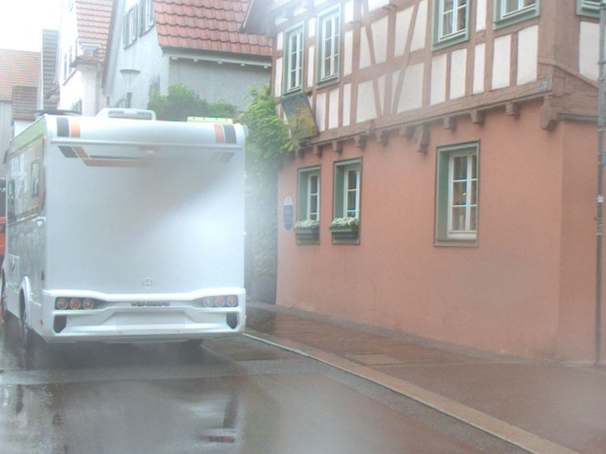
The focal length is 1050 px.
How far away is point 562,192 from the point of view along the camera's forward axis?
12086mm

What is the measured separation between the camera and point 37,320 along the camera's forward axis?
12.1 meters

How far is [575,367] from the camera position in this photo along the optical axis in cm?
1182

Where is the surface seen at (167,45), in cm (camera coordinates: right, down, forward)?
(-349, -448, 2707)

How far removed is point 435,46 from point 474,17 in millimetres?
969

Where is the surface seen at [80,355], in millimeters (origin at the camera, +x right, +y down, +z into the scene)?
(-2306, 1265, 10862)

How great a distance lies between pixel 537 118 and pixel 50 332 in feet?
20.2

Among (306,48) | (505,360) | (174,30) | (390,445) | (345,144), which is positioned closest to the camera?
(390,445)

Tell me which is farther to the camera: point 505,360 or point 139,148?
point 505,360

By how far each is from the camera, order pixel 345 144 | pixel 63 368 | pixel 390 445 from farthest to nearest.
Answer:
1. pixel 345 144
2. pixel 63 368
3. pixel 390 445

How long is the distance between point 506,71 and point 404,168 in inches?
118

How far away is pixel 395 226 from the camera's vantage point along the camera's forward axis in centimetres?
1579

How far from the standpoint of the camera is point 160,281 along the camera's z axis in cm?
1116

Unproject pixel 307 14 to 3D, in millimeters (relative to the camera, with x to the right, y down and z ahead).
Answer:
(81, -3637, 18819)

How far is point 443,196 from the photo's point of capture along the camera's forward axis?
14.6 metres

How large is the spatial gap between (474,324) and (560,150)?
8.87 ft

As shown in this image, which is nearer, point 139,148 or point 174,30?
point 139,148

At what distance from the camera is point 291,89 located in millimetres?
19557

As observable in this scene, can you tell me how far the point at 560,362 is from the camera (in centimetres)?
1188

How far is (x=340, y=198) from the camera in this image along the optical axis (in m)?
17.8

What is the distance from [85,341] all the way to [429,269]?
566 centimetres

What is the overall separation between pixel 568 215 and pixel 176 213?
449 centimetres

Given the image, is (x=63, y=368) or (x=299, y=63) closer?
(x=63, y=368)
